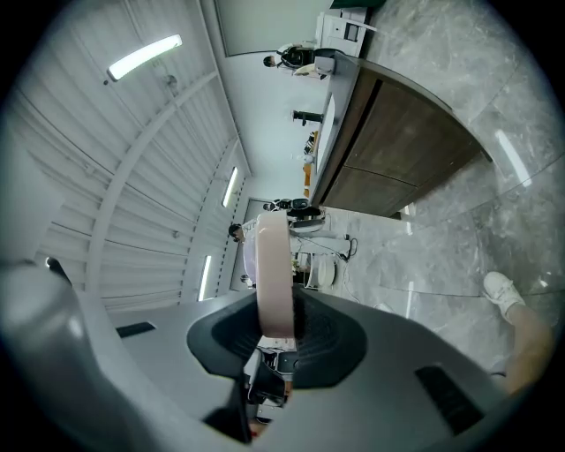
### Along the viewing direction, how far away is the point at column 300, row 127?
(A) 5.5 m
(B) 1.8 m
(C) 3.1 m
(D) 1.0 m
C

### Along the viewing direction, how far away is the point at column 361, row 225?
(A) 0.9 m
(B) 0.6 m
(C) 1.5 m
C

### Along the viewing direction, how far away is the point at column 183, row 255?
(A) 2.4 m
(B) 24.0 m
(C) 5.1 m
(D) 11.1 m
A

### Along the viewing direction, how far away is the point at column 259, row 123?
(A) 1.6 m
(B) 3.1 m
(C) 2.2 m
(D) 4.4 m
B

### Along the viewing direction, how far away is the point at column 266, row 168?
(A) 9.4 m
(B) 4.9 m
B

